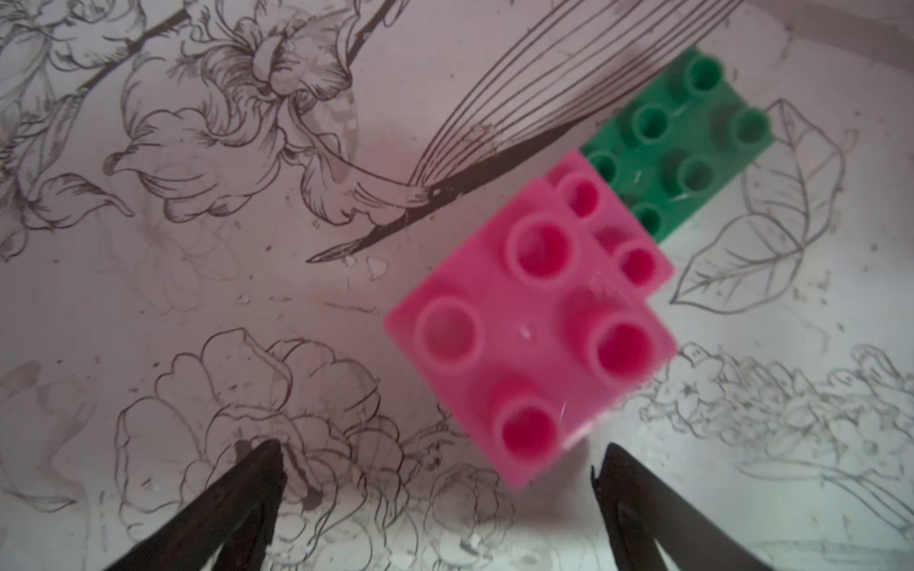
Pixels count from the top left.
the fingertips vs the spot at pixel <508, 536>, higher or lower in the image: higher
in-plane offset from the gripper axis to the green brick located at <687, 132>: 0.062 meters right / 0.082 meters up
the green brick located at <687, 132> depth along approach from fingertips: 0.026 meters
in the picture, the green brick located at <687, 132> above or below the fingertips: above
